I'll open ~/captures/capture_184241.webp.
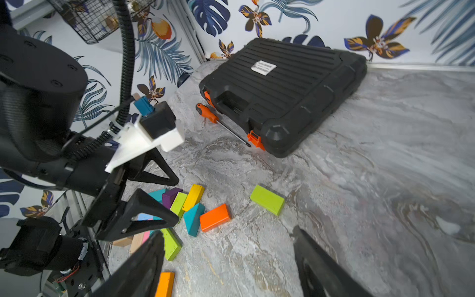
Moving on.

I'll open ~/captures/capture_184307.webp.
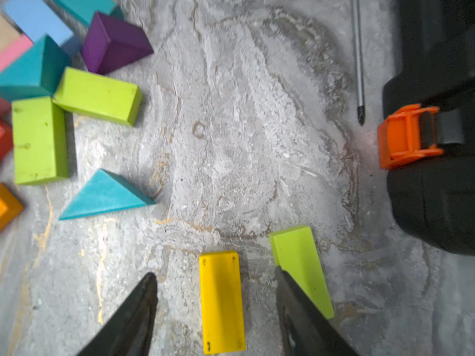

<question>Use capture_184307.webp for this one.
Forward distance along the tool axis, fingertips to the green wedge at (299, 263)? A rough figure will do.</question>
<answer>45 mm.</answer>
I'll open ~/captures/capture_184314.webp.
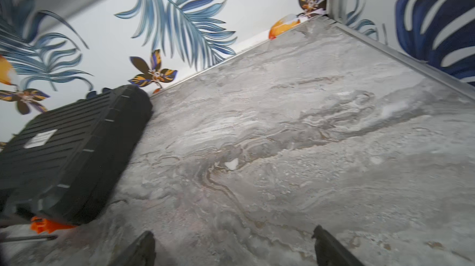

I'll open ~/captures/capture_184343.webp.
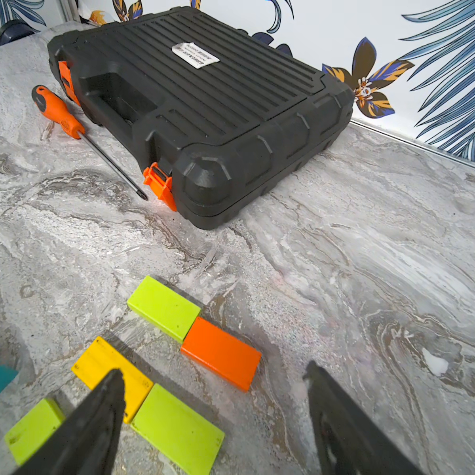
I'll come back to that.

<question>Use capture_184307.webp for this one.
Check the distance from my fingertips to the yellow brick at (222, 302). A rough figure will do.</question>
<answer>approx 62 mm</answer>
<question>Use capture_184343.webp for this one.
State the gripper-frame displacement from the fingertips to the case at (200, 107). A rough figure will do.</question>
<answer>The fingertips need to go 24 mm left, 70 mm up and 270 mm forward.</answer>
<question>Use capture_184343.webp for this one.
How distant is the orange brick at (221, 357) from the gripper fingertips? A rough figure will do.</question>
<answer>125 mm from the fingertips.</answer>
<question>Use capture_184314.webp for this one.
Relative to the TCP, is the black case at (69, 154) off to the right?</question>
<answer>No.</answer>
